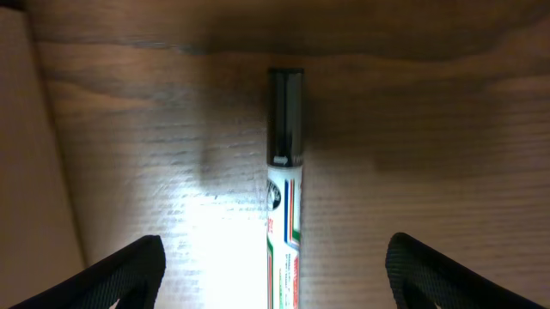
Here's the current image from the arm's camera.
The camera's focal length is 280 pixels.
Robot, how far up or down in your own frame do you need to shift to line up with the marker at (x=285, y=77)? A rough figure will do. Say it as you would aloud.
Up: five centimetres
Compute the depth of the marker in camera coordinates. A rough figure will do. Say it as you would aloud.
Eleven centimetres
